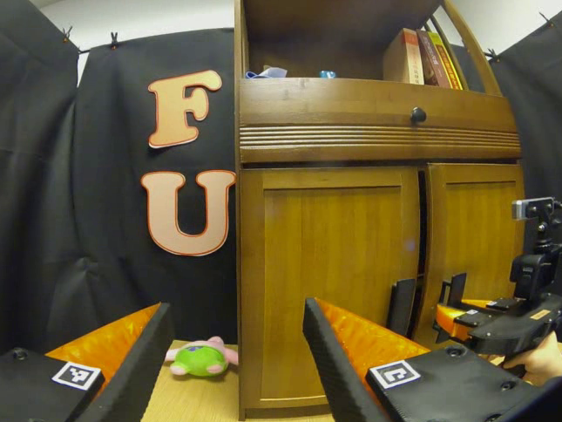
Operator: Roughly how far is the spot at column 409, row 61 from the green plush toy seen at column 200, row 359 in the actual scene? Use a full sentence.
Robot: The straight-line distance between the spot at column 409, row 61 and the green plush toy seen at column 200, row 359 is 104.5 centimetres.
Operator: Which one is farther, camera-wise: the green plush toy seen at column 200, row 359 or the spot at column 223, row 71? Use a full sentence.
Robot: Of the green plush toy seen at column 200, row 359 and the spot at column 223, row 71, the one farther from the camera is the spot at column 223, row 71.
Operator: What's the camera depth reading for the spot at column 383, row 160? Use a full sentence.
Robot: Measured from the camera, the spot at column 383, row 160 is 40.6 centimetres away.
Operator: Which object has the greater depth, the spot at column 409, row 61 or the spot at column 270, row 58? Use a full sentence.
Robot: Of the spot at column 409, row 61 and the spot at column 270, row 58, the one farther from the camera is the spot at column 270, row 58.
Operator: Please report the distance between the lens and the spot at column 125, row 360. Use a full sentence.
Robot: The range from the camera to the spot at column 125, row 360 is 8.3 centimetres.
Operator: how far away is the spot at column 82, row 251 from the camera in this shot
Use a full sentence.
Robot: Judging by eye, the spot at column 82, row 251 is 77.5 centimetres from the camera.
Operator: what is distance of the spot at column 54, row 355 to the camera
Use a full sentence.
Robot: The spot at column 54, row 355 sits 6.8 centimetres from the camera.
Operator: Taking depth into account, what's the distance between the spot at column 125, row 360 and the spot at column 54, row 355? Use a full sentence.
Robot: The spot at column 54, row 355 lies at a distance from the spot at column 125, row 360 of about 3.0 centimetres.
